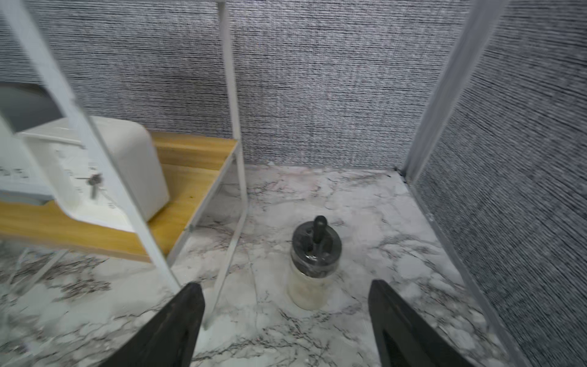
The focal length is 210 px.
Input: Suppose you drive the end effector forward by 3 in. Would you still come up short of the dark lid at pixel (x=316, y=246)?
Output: Yes
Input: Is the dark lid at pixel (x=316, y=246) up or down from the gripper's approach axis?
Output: Down
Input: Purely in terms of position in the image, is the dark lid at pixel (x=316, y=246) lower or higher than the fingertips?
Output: Higher
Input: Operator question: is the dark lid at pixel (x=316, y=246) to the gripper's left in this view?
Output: No
